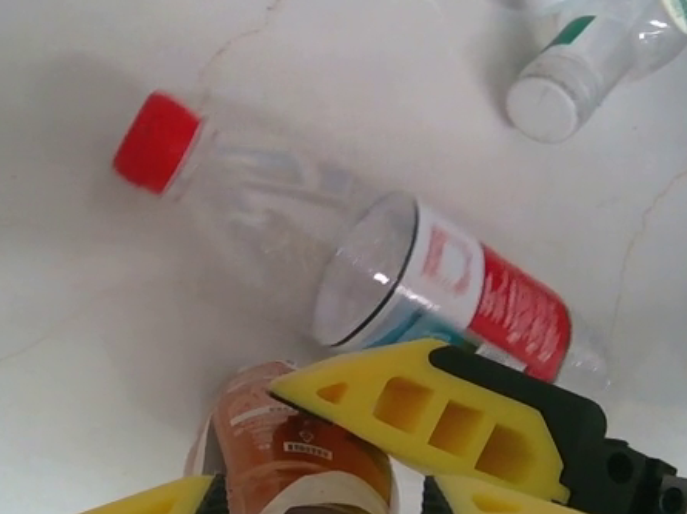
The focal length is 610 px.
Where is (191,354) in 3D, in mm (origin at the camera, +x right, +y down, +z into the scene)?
(-59, 38, 231)

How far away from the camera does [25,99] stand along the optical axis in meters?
0.210

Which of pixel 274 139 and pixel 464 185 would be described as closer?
pixel 274 139

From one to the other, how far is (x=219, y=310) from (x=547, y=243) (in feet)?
0.631

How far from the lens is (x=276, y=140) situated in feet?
0.854

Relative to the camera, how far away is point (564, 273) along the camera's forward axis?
0.345 metres

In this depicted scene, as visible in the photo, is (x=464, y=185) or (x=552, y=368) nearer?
(x=552, y=368)

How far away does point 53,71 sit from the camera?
0.216 meters

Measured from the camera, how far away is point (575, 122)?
0.298 m

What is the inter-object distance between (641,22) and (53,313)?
307 millimetres

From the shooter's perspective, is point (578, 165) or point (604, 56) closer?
point (604, 56)

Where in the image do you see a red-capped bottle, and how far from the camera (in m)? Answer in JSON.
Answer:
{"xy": [344, 242], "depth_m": 0.272}

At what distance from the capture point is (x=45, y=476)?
20.0 centimetres

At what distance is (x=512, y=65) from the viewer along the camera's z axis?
1.115ft

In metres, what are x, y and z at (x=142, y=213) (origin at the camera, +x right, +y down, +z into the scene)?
(-0.077, -0.017, 0.227)

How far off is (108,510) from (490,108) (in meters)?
0.296

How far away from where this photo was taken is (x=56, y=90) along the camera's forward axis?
0.216 meters

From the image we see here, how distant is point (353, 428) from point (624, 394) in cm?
28.6
